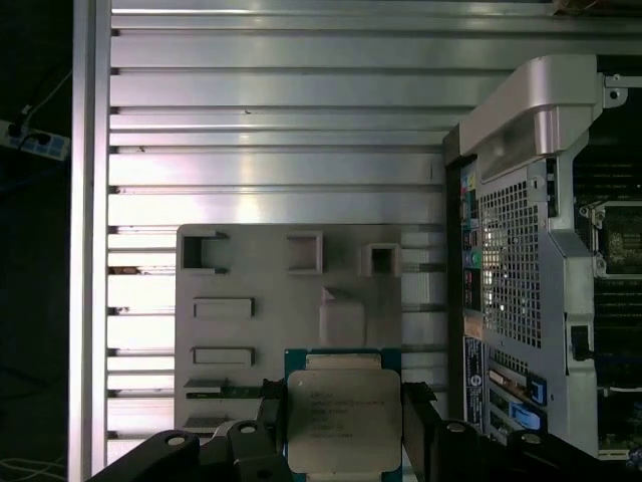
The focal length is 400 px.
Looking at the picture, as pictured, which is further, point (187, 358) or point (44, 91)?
point (44, 91)

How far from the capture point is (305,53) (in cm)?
39.7

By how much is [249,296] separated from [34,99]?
1253 mm

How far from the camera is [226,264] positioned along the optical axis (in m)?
0.38

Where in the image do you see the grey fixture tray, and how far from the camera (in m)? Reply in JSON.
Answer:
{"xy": [251, 272], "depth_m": 0.382}

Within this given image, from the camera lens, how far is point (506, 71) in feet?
1.31

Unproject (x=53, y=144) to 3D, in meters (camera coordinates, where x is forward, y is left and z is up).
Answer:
(1.169, 0.796, 0.303)

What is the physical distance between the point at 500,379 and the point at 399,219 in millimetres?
168

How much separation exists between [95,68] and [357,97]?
0.862 ft

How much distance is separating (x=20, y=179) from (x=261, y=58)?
3.718 feet

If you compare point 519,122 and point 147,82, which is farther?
point 147,82

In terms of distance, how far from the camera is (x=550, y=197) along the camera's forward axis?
242 millimetres

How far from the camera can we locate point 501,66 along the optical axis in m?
0.40

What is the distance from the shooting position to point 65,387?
1.17 m

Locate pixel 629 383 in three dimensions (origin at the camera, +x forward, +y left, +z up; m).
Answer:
(0.316, -0.248, -0.110)

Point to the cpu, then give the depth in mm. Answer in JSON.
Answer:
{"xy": [342, 416], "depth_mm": 142}

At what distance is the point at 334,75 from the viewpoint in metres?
0.40

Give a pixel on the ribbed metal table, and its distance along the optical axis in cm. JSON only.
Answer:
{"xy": [272, 119], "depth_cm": 39.5}

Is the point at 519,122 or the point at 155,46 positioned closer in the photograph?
the point at 519,122

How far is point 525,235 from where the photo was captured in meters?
0.27
